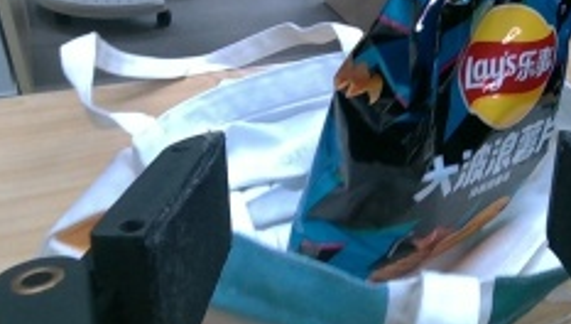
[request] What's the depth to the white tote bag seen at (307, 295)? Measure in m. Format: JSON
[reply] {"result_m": 0.206}
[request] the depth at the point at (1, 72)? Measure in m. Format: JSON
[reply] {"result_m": 1.364}
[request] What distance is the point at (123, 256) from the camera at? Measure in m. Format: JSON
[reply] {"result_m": 0.070}
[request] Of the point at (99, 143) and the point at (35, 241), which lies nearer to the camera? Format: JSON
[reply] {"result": "point at (35, 241)"}
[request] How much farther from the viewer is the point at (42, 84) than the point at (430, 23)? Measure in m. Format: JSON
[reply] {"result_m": 1.352}
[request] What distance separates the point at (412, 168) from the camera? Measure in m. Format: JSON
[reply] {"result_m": 0.224}
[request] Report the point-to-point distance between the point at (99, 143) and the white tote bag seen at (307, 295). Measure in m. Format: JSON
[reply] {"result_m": 0.277}
